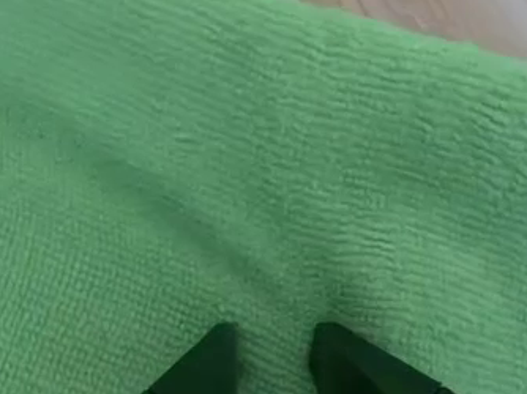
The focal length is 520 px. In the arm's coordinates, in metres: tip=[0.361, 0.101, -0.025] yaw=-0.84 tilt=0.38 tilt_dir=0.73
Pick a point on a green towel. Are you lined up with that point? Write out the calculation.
Green towel: pixel (70, 163)
Where the gripper would land: (278, 342)
Error right in the image ≈ -0.046 m
Error up in the image ≈ 0.039 m
Image right, in the arm's axes = (cos(yaw), sin(yaw)) = (cos(-0.84), sin(-0.84)) = (0.667, -0.745)
Image up, in the arm's axes = (-sin(yaw), cos(yaw)) = (0.745, 0.667)
Move = error right · image right + error up · image up = -0.046 · (0.667, -0.745) + 0.039 · (0.745, 0.667) = (-0.002, 0.060) m
Goal = tip + move = (0.361, 0.101) + (-0.002, 0.060) = (0.359, 0.161) m
Distance to move = √((-0.002)² + 0.060²) = 0.060 m
Lined up (within 0.02 m)? 0.060 ≥ 0.02, so no
